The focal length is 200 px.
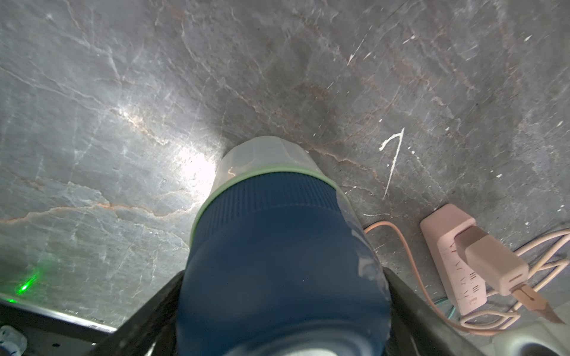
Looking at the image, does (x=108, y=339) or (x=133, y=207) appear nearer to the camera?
(x=108, y=339)

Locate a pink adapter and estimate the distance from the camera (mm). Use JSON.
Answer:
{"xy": [493, 265], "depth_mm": 177}

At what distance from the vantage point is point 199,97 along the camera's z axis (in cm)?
12.7

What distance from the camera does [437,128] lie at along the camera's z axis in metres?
0.176

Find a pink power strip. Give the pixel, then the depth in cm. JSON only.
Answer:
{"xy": [453, 265], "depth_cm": 23.5}

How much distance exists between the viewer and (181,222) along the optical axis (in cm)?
16.6

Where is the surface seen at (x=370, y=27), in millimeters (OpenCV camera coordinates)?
(56, -87, 129)

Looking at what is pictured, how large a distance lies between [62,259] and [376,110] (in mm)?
273

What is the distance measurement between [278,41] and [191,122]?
0.074 m

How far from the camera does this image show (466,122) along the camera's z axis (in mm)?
179

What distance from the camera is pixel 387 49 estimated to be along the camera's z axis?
0.453ft

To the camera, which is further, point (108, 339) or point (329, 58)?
point (329, 58)

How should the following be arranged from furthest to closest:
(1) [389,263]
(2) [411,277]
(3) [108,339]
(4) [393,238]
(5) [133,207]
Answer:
1. (2) [411,277]
2. (1) [389,263]
3. (4) [393,238]
4. (5) [133,207]
5. (3) [108,339]

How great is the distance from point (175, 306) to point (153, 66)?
120mm

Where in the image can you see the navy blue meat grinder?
[277,252]

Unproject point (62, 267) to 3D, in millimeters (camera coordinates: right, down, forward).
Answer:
(-181, 75, 163)

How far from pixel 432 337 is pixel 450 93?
6.77 inches

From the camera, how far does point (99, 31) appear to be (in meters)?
0.104

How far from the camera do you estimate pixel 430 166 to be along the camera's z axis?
0.195 metres

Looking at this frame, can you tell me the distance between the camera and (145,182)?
0.476ft
